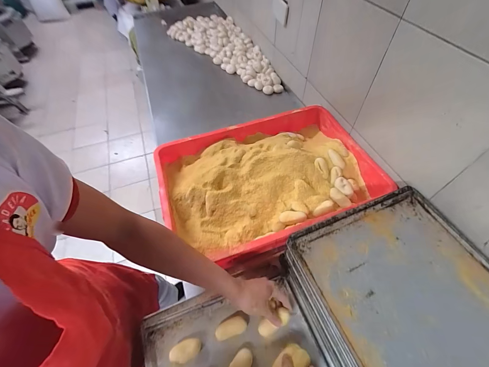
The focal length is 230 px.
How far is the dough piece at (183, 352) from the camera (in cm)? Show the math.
Endpoints: (169, 360), (200, 341)
Physical size: about 7.5 cm
Size in the image = sqrt((200 - 169)^2 + (360 - 341)^2) = 36 px
Distance = focal length * physical size / size in the image = 230 * 7.5 / 36 = 47.9 cm
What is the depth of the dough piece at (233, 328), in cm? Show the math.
Endpoints: (215, 334), (246, 322)
Physical size: about 7.3 cm
Size in the image = sqrt((246 - 215)^2 + (334 - 322)^2) = 33 px
Distance = focal length * physical size / size in the image = 230 * 7.3 / 33 = 50.9 cm
